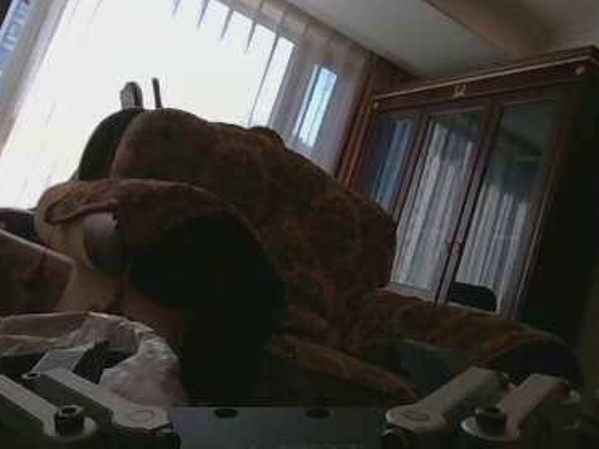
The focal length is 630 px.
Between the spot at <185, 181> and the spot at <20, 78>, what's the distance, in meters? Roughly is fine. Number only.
2.0
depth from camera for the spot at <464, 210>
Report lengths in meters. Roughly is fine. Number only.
3.2
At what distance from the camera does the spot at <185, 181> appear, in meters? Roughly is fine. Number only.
1.7
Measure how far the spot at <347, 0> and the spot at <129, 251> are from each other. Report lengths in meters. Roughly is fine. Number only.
3.0
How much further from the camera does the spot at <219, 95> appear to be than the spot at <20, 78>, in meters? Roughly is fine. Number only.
0.6
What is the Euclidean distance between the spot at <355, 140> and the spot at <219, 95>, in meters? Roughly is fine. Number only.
1.0
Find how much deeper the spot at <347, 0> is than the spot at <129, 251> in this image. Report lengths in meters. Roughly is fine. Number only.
2.6
